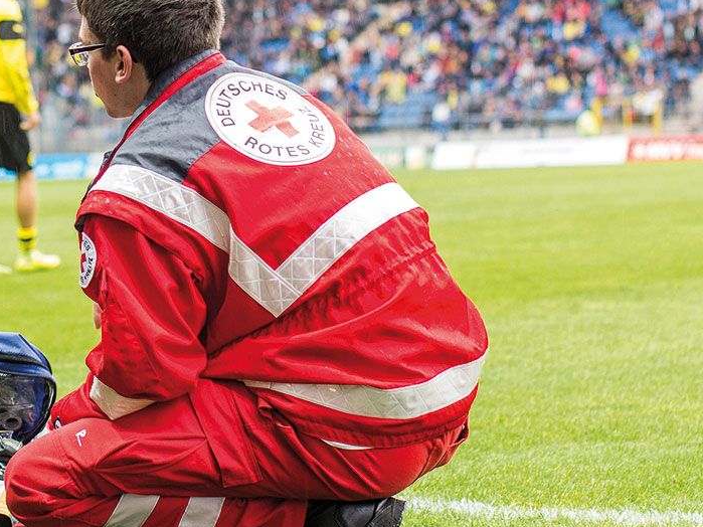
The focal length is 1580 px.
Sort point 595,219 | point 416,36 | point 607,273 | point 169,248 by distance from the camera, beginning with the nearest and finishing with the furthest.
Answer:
point 169,248 < point 607,273 < point 595,219 < point 416,36

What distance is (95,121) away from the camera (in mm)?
32944

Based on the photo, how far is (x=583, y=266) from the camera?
1006cm

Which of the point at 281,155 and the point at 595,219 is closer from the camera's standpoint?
the point at 281,155

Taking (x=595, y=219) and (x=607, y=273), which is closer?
(x=607, y=273)

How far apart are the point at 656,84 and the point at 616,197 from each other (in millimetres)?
19168

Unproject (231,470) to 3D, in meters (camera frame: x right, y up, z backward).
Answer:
(-0.21, -0.37, -2.82)

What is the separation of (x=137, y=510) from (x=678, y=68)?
3441 centimetres

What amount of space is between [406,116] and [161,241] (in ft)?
112

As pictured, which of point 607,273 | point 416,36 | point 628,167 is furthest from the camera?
point 416,36

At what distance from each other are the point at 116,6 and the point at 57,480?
0.88 m

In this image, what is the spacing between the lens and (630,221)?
43.8 feet

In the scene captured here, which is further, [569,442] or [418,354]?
[569,442]

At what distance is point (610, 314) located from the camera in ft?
25.4

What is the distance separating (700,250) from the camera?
10675mm

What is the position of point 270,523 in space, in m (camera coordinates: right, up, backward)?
(-0.15, -0.49, -2.95)

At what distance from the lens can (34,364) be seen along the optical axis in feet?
10.9

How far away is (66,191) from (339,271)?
830 inches

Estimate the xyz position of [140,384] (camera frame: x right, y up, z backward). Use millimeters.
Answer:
(-367, -212, -2726)

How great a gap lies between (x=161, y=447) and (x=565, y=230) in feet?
33.6

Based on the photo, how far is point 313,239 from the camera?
278 cm

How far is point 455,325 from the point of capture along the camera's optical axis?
297 cm

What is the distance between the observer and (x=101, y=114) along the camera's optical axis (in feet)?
110
